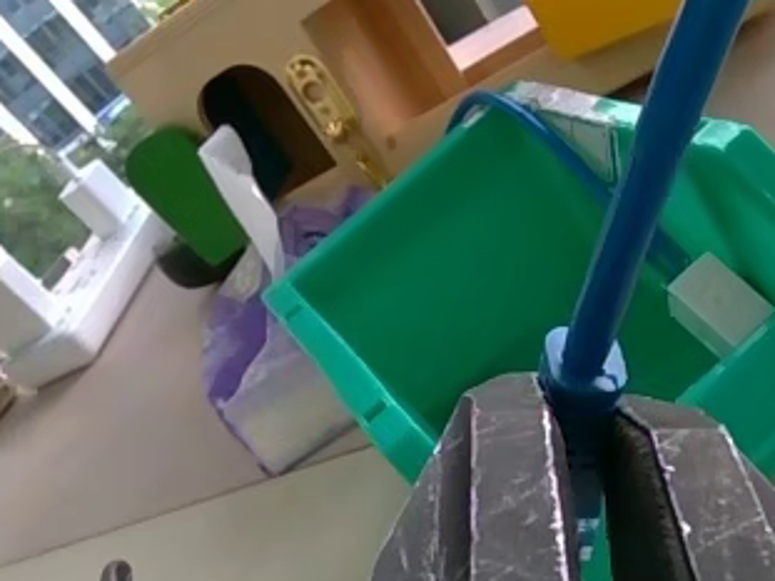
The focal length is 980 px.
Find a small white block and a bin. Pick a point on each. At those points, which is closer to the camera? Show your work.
Small white block: at (718, 297), depth ≈ 27.3 cm
Bin: at (442, 270), depth ≈ 35.0 cm
Depths: 27.3 < 35.0
Closer: small white block
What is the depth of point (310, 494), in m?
0.376
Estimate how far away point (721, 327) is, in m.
0.270
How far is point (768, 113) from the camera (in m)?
0.389
